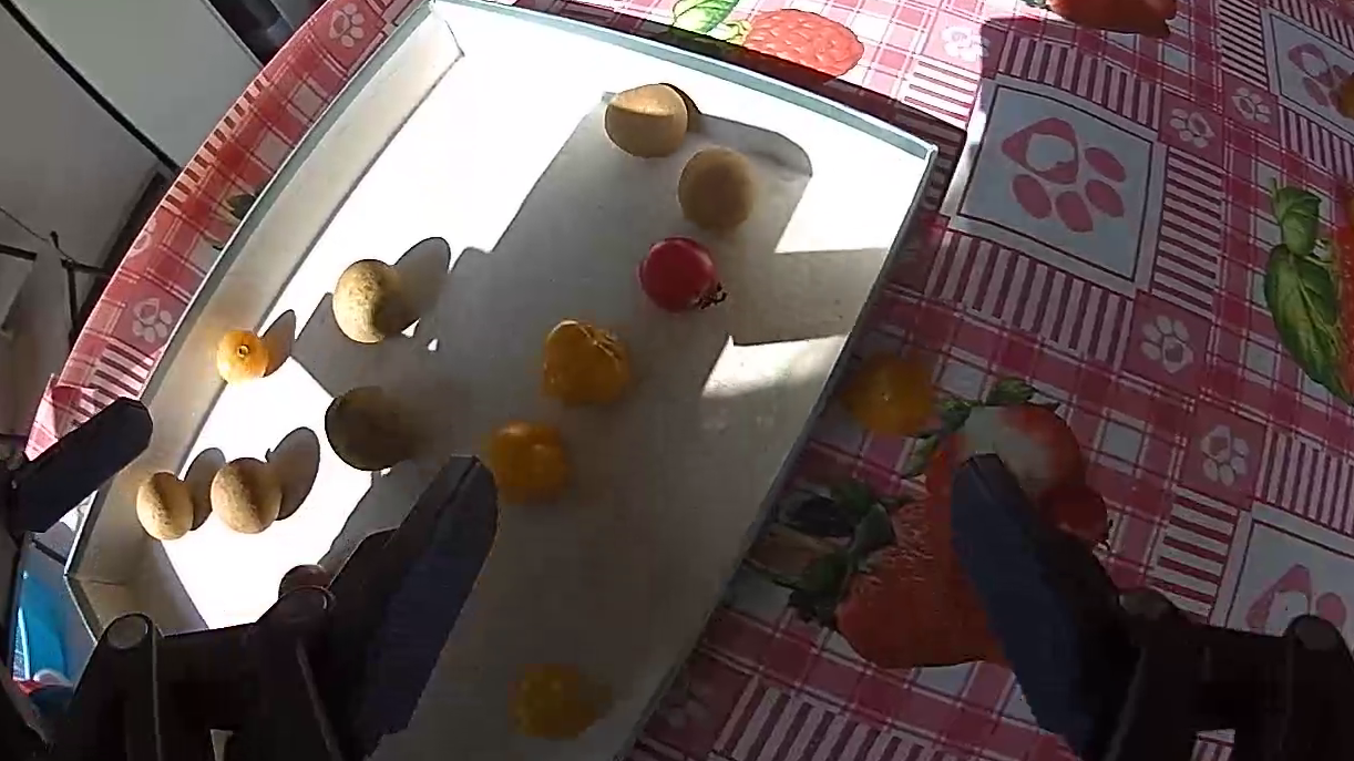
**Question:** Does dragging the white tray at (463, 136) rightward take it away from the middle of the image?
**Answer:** no

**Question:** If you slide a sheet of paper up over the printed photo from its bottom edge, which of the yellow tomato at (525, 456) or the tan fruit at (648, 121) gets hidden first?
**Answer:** the yellow tomato

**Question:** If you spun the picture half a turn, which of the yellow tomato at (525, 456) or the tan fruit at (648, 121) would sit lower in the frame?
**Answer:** the tan fruit

